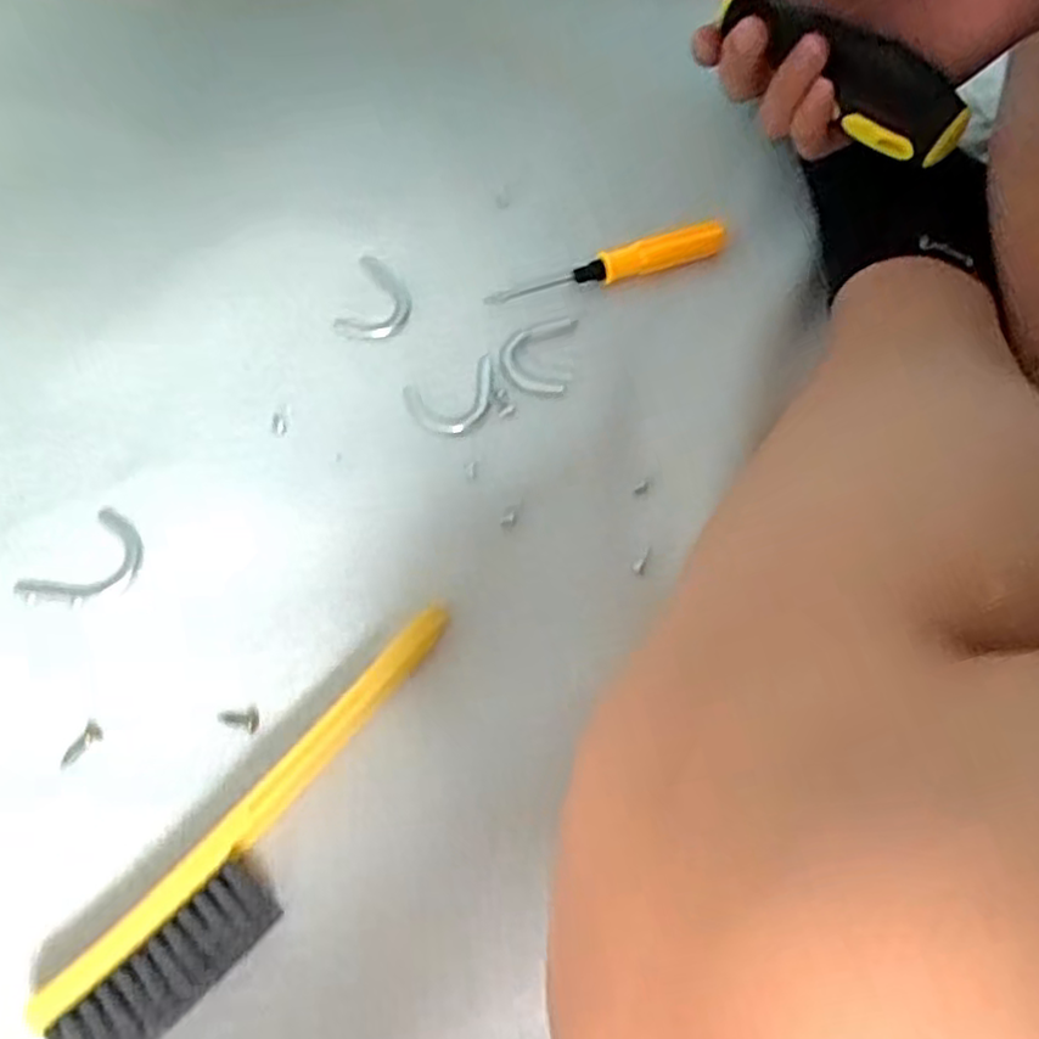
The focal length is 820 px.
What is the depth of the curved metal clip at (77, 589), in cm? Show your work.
Opposite edges: (26, 599), (124, 515)
Actual size across the line of sight ~ 5.1 cm
Size in the image = sqrt((124 - 26)**2 + (599 - 515)**2) = 129 px
Depth = focal length * actual size / size in the image = 820 * 5.1 / 129 = 32.4 cm
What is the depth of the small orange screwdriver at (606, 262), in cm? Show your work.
Opposite edges: (485, 299), (727, 235)
Actual size across the line of sight ~ 12.4 cm
Size in the image = sqrt((727 - 485)**2 + (299 - 235)**2) = 250 px
Depth = focal length * actual size / size in the image = 820 * 12.4 / 250 = 40.7 cm
